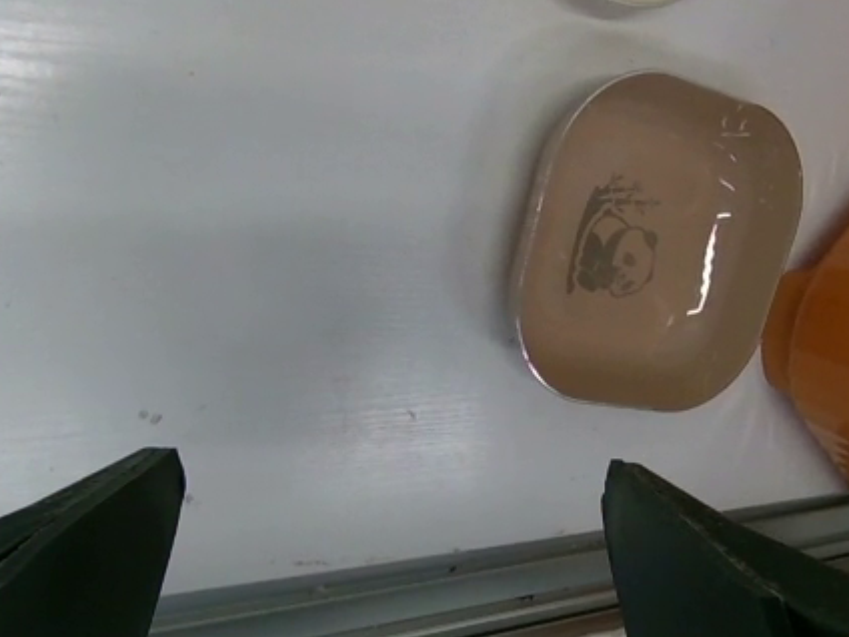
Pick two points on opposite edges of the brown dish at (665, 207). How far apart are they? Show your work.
Real size ≈ 14.7 cm
Edges: (600, 401), (703, 89)
Size in the image = √((703 − 600)² + (401 − 89)²) = 329 px
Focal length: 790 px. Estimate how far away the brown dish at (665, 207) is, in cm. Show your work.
Distance from the camera = focal length × real size ÷ size in the image = 790 × 14.7 ÷ 329 = 35.3 cm
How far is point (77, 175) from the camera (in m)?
0.28
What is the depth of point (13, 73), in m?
0.26
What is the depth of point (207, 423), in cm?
32.3
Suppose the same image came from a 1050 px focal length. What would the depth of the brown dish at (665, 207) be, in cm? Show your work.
Distance from the camera = focal length × real size ÷ size in the image = 1050 × 14.7 ÷ 329 = 46.9 cm
